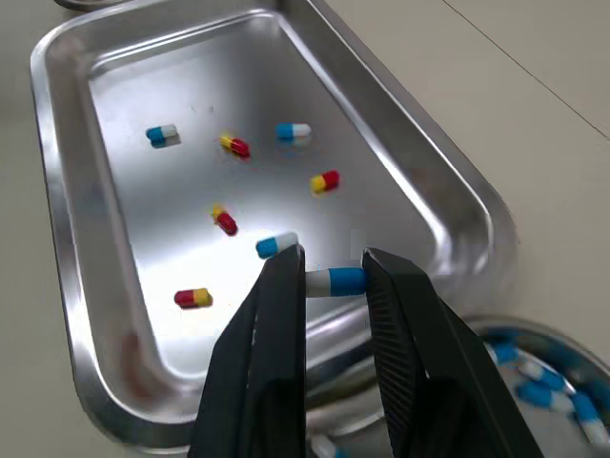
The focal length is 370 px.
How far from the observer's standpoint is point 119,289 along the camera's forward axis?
0.619 feet

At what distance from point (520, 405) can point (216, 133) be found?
0.23 metres

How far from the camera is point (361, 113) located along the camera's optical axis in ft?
0.83

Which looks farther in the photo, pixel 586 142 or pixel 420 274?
pixel 586 142

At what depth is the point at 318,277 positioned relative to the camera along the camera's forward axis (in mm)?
100

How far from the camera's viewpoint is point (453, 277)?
18.8cm

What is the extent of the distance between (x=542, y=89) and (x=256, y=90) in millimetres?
204

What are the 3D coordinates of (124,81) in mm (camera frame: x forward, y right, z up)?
(277, -136, 114)

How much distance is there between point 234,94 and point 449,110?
15.1 centimetres

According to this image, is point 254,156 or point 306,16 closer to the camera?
point 254,156

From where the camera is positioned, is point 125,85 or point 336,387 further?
point 125,85

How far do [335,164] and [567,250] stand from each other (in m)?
0.14

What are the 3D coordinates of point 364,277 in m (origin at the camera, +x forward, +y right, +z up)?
(0.099, 0.016, -0.012)

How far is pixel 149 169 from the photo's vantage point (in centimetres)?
23.5

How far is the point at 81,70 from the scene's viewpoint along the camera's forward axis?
27.5 centimetres

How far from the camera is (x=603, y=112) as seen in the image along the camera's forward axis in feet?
0.81

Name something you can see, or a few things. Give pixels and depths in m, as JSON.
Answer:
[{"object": "blue-white capsule", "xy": [335, 281], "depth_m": 0.100}]

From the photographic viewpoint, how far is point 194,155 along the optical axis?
0.790 ft
